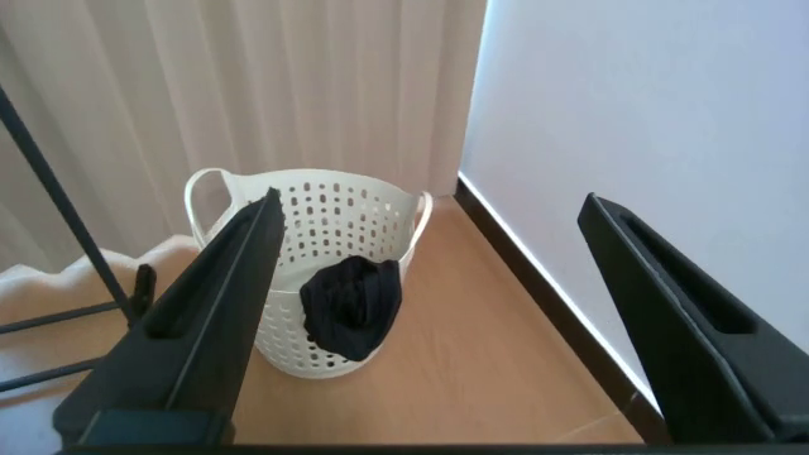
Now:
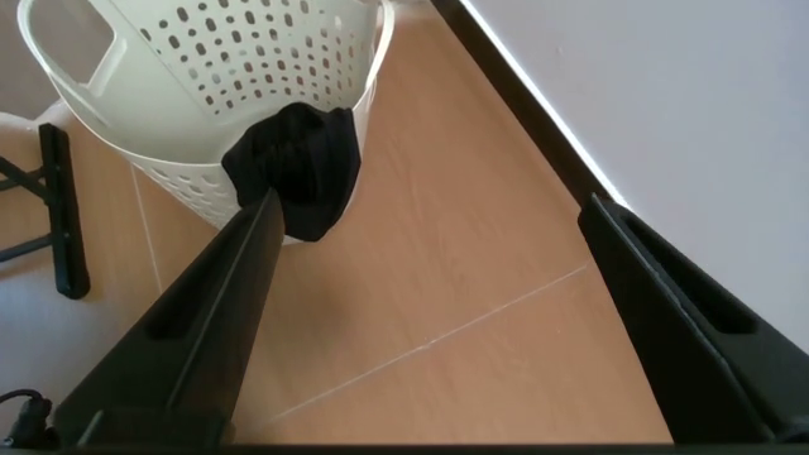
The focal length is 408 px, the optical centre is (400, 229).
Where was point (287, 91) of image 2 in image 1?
[338, 253]
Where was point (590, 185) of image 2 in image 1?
[591, 345]
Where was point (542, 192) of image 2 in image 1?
[550, 351]
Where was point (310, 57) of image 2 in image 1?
[361, 228]
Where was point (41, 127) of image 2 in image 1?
[140, 266]
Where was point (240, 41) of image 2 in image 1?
[312, 213]
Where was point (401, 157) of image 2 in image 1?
[426, 312]
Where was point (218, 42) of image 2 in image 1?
[295, 213]
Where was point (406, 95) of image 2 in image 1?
[432, 264]
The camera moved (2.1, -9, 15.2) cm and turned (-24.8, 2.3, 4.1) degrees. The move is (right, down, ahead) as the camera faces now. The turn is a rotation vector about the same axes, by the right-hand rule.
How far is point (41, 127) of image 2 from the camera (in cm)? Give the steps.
In image 1: (140, 266)
Lens distortion: too large to triangulate
Depth by eye ≈ 86.4 cm
